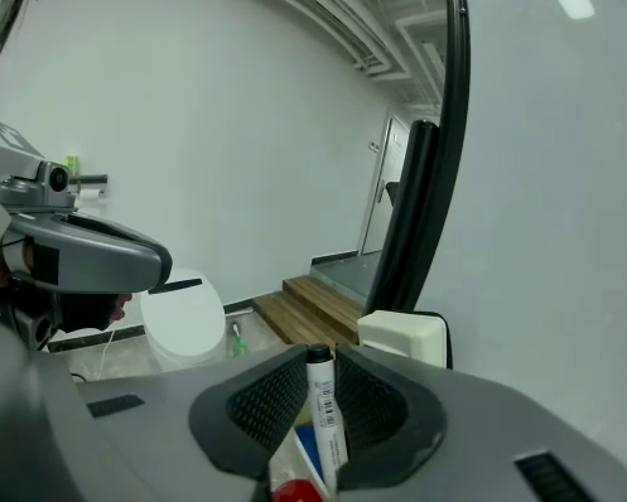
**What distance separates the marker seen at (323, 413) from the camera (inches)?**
3.8

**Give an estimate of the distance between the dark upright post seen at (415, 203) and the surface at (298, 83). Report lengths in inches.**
70.6

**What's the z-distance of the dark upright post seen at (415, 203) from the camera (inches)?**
4.8

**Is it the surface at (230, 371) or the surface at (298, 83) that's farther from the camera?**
surface at (298, 83)

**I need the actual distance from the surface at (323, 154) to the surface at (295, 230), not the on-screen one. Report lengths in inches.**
30.8

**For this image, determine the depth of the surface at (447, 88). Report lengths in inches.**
3.7

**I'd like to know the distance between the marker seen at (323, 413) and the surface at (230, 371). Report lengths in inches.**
2.6

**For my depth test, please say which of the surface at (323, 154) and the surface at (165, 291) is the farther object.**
surface at (323, 154)

